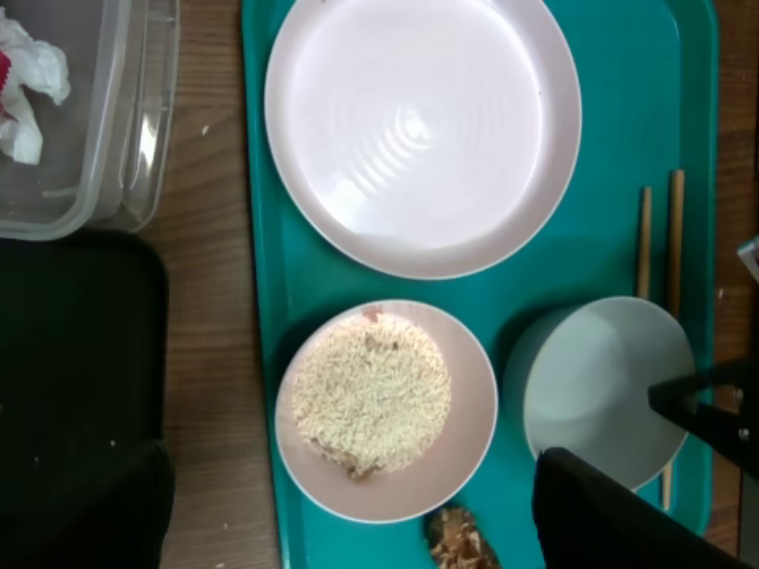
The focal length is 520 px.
the white bowl at pixel (x=391, y=498) offset from fingertips along pointing direction (inches): 5.3
required lateral move for the white bowl at pixel (x=391, y=498): right
the plate at pixel (x=426, y=101) left/right from fingers (inches; positive means right): 1.7
the white bowl at pixel (x=391, y=498) offset above or below gripper aim (wrist camera) (inches; positive means down): 6.4
vertical fingertip jog to the plate at pixel (x=426, y=101) in wrist frame (inches; count down as positive): -1.4
